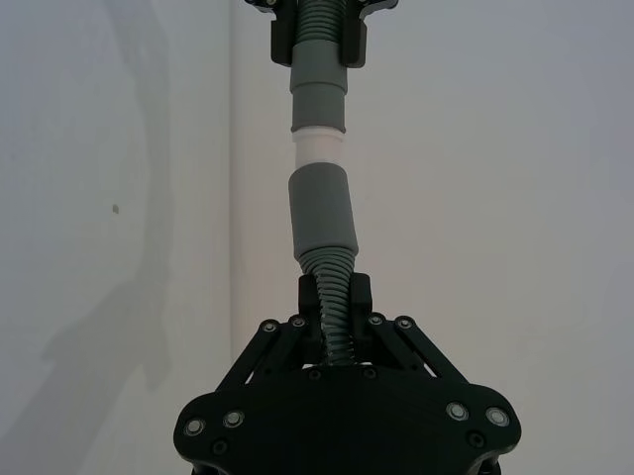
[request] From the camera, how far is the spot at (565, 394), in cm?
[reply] 33.5 cm or so.
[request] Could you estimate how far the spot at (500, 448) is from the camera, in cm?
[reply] The camera is 9.6 cm from the spot at (500, 448).
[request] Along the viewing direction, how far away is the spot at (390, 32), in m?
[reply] Approximately 0.470 m.
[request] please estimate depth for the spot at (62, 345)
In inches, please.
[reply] The depth is 6.9 in.
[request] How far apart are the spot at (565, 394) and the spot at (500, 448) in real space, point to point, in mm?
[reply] Roughly 305 mm in a straight line.
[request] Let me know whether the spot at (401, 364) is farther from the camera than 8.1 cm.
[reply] yes
